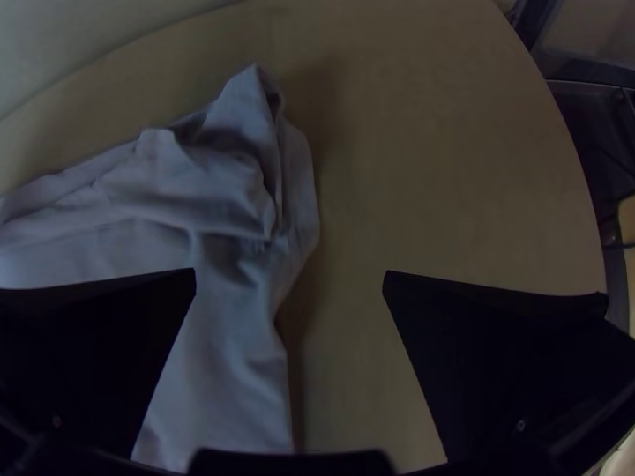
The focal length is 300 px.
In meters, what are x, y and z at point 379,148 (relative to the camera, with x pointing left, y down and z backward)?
(-0.056, -0.078, -0.256)

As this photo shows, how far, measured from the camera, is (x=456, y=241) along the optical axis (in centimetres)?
23.6

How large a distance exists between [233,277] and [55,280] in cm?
25.8

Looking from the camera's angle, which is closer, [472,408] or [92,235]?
[472,408]

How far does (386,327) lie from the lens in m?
0.231

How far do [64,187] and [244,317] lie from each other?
0.964 ft

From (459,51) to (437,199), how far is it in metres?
0.183

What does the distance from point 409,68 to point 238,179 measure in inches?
8.14

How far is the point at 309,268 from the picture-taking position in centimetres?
24.5

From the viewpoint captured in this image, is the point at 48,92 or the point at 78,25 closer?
the point at 78,25

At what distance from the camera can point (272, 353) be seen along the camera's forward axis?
0.760 ft

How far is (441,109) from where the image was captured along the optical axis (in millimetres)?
256

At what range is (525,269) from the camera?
224 mm

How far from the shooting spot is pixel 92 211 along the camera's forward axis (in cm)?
26.8

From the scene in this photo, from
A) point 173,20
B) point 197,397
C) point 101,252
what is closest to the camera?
point 197,397

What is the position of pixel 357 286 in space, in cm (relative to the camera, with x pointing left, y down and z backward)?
(-3.2, 3.9, -23.8)

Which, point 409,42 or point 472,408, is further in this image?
point 409,42

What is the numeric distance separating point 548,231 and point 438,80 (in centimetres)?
18.5

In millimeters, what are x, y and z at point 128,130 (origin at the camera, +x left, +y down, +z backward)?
(223, -123, -290)

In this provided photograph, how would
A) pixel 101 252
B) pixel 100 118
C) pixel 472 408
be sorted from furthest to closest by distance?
pixel 100 118 → pixel 101 252 → pixel 472 408

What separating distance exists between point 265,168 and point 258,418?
21.5 centimetres

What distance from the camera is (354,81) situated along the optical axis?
0.884ft

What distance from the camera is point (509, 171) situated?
23.9 cm
